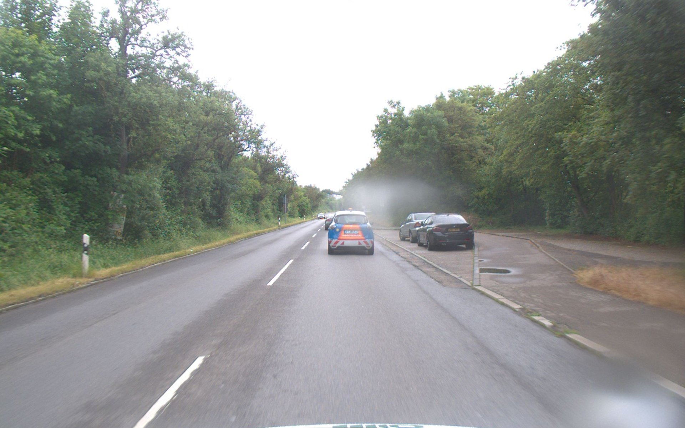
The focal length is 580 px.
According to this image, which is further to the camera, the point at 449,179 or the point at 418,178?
the point at 418,178

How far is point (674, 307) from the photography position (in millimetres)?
8769

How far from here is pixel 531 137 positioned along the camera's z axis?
3621 centimetres

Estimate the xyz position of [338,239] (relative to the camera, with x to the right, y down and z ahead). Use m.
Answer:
(-0.35, 0.98, 20.11)

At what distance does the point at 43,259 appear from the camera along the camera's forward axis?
632 inches

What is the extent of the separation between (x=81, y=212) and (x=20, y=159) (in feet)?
11.0

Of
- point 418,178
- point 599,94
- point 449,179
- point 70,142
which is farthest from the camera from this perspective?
point 418,178

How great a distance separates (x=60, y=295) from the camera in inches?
463

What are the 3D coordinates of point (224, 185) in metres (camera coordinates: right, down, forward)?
(-9.03, -1.74, 42.04)

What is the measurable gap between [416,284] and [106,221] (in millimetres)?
14695

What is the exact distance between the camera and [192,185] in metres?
33.5

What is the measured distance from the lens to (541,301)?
32.2 ft

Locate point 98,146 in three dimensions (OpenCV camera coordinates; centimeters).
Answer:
(-944, -233, 2176)

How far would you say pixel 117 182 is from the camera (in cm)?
2198

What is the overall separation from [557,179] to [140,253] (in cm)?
3084

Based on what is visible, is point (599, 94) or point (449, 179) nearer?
point (599, 94)

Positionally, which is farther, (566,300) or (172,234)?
(172,234)

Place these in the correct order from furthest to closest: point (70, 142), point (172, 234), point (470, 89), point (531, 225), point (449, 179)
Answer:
point (470, 89) → point (449, 179) → point (531, 225) → point (172, 234) → point (70, 142)

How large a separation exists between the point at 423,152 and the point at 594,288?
41357 mm

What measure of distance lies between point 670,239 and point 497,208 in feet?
105

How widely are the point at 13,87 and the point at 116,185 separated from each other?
18.8 ft

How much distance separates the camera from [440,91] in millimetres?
60335

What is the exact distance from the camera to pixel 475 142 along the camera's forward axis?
171 feet
